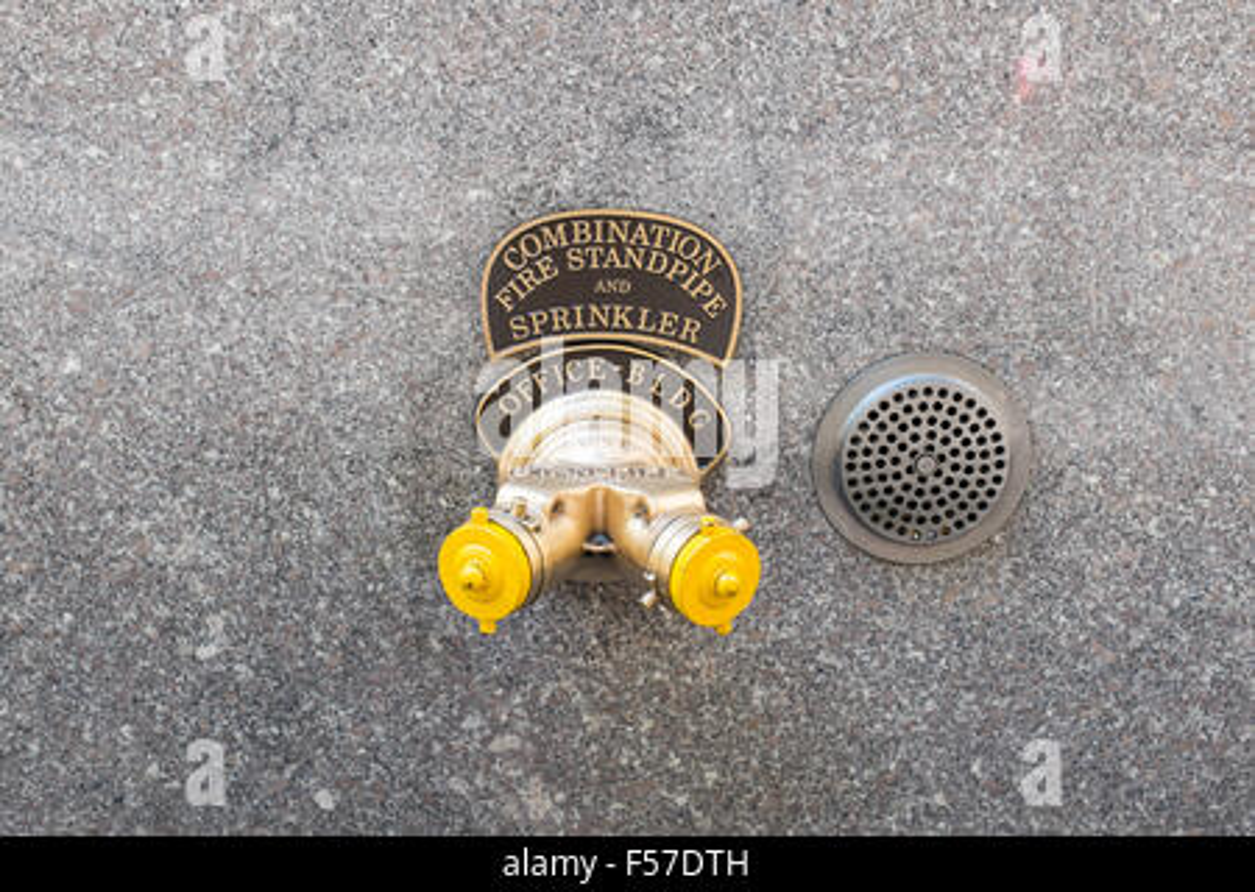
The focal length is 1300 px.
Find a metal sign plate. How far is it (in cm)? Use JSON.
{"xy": [612, 285], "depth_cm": 137.5}
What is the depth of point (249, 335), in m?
1.377
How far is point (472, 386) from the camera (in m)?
1.383
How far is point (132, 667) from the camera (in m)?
1.413
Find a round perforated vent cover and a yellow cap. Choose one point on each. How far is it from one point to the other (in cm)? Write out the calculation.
Round perforated vent cover: pixel (921, 458), depth ≈ 136.7 cm
Yellow cap: pixel (486, 570), depth ≈ 107.7 cm
Gap across the image ≈ 43.5 cm
Depth gap = 136.7 − 107.7 = 29.0 cm
Distance = √(gap across the image² + depth gap²) = √(43.5² + 29.0²) = 52.3 cm
